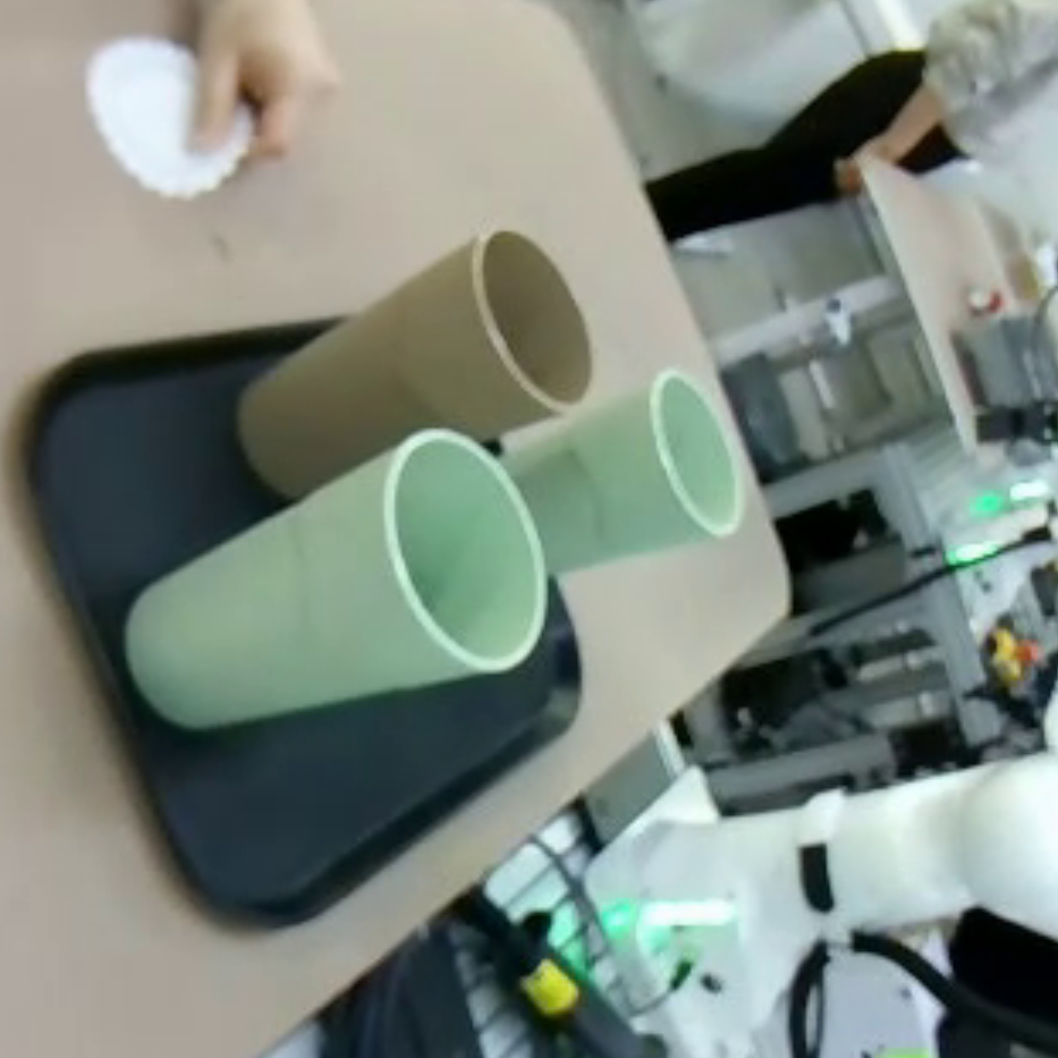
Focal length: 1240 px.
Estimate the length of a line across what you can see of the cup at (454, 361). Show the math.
Real size ≈ 16.8 cm
Edges: (260, 473), (570, 295)
Size in pixels = sqrt((570 - 260)^2 + (473 - 295)^2) = 357 px
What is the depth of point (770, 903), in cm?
95.1
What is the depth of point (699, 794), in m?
1.12
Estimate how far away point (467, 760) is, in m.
0.66
